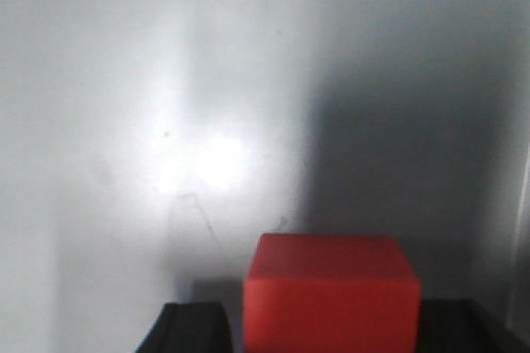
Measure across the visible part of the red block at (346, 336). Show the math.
True span: about 3.4 cm
Opposite edges: (244, 334), (415, 338)
Span in the image = sqrt((415 - 244)^2 + (338 - 334)^2) = 171 px
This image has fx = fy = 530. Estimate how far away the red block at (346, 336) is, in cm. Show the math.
Distance = focal length * true span / span in the image = 530 * 3.4 / 171 = 10.5 cm
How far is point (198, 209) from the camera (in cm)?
13.2
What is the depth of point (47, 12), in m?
0.122
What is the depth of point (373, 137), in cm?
12.8
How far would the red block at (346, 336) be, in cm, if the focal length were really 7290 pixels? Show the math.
Distance = focal length * true span / span in the image = 7290 * 3.4 / 171 = 144.9 cm
